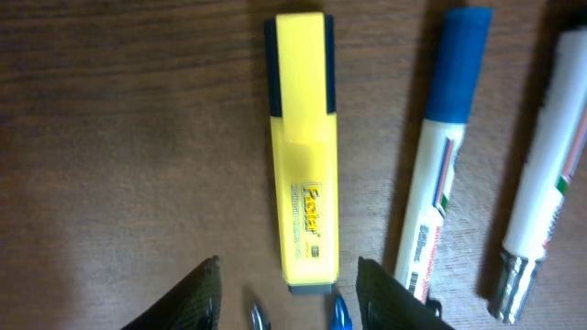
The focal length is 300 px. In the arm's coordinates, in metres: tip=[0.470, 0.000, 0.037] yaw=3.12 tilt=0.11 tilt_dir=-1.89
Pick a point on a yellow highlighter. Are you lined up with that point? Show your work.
Yellow highlighter: pixel (298, 32)
Spot straight below the gripper: (288, 224)
Error right in the image ≈ 0.003 m
Error up in the image ≈ 0.073 m
Image right, in the arm's axes = (cos(yaw), sin(yaw)) = (cos(3.12), sin(3.12)) = (-1.000, 0.022)
Image up, in the arm's axes = (-sin(yaw), cos(yaw)) = (-0.022, -1.000)
Move = error right · image right + error up · image up = 0.003 · (-1.000, 0.022) + 0.073 · (-0.022, -1.000) = (-0.005, -0.073) m
Goal = tip + move = (0.470, 0.000) + (-0.005, -0.073) = (0.465, -0.073) m
Length of the move = √((-0.005)² + (-0.073)²) = 0.073 m
Lined up (within 0.02 m)? 0.073 ≥ 0.02, so no
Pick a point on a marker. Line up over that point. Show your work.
Marker: pixel (468, 21)
Spot straight below the gripper: (288, 224)
Error right in the image ≈ 0.060 m
Error up in the image ≈ 0.077 m
Image right, in the arm's axes = (cos(yaw), sin(yaw)) = (cos(3.12), sin(3.12)) = (-1.000, 0.022)
Image up, in the arm's axes = (-sin(yaw), cos(yaw)) = (-0.022, -1.000)
Move = error right · image right + error up · image up = 0.060 · (-1.000, 0.022) + 0.077 · (-0.022, -1.000) = (-0.062, -0.076) m
Goal = tip + move = (0.470, 0.000) + (-0.062, -0.076) = (0.408, -0.076) m
Length of the move = √((-0.062)² + (-0.076)²) = 0.098 m
Already lined up (within 0.02 m)? 0.098 ≥ 0.02, so no
